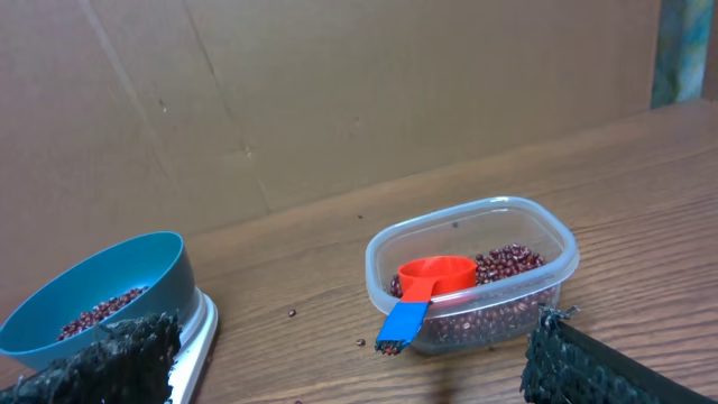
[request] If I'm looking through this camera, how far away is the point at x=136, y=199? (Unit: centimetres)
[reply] 63.3 cm
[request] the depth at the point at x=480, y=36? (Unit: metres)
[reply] 0.546 m
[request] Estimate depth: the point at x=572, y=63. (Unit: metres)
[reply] 0.566 m
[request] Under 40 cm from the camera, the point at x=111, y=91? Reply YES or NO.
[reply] NO
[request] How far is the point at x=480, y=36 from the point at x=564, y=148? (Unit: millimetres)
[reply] 213 mm
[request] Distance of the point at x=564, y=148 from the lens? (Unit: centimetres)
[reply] 55.4 cm
